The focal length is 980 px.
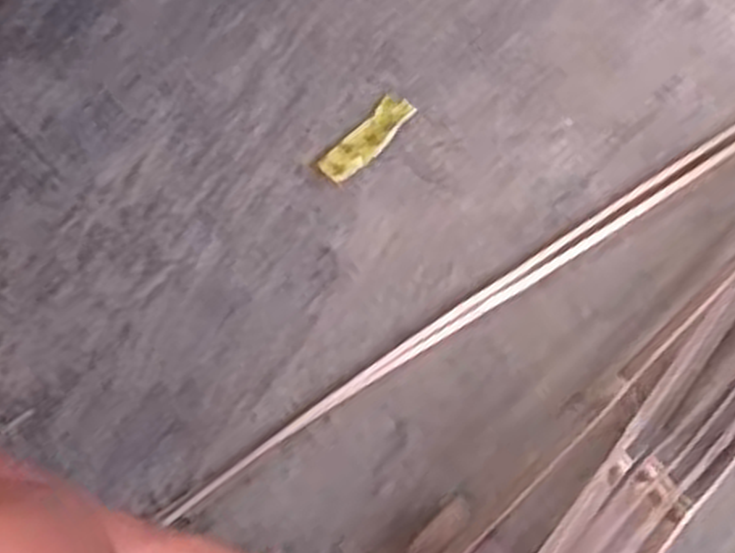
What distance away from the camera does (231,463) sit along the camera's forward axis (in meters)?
0.76

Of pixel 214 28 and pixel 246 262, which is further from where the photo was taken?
pixel 214 28

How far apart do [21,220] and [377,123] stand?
0.32 meters

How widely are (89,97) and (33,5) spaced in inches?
5.03

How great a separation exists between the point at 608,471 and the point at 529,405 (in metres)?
0.18

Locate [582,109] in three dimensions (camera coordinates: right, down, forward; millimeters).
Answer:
(199, -154, 883)

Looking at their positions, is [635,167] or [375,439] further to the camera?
[635,167]

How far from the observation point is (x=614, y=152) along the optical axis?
86.0cm

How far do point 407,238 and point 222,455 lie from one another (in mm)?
227

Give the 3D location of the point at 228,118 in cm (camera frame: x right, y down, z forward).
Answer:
(-12.6, -14.5, 90.2)

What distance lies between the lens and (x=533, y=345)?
0.79 meters

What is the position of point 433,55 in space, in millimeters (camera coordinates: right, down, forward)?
(63, -210, 918)

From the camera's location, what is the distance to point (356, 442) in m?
0.76

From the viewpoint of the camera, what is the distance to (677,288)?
2.617 feet

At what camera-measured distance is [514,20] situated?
36.55 inches

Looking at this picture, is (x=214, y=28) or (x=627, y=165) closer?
(x=627, y=165)

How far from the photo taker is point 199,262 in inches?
32.99

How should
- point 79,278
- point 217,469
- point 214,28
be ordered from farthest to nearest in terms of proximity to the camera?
point 214,28 → point 79,278 → point 217,469

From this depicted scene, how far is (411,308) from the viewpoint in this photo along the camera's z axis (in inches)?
31.85

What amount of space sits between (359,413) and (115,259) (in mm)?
250

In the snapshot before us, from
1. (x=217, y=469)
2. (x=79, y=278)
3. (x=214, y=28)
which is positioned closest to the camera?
(x=217, y=469)

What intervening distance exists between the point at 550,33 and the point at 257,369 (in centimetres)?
42.0

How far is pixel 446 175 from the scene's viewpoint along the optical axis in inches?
33.72
